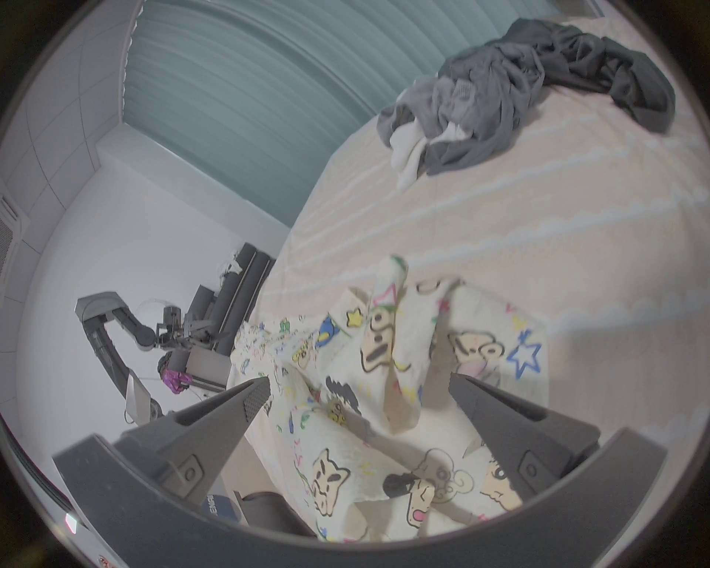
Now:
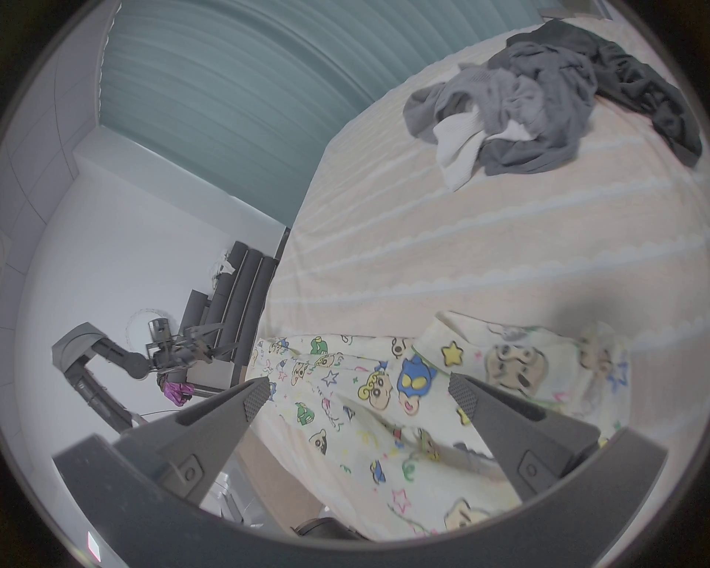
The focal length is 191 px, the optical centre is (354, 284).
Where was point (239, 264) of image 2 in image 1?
[246, 265]
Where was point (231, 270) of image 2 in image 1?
[238, 269]
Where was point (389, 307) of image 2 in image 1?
[335, 291]
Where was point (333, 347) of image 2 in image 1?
[293, 326]
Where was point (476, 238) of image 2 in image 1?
[405, 229]
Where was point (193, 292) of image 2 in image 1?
[201, 287]
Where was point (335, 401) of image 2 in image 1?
[279, 365]
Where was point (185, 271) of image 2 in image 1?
[195, 268]
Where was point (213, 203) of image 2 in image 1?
[226, 206]
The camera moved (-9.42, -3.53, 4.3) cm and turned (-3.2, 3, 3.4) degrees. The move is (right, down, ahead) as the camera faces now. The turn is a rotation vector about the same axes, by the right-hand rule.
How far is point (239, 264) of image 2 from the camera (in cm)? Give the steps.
Match in image 1: (246, 265)
Lens distortion: too large to triangulate
Depth by eye ≈ 182.4 cm
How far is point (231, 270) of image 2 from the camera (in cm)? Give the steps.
Match in image 1: (238, 269)
Lens distortion: too large to triangulate
Depth by eye ≈ 173.9 cm
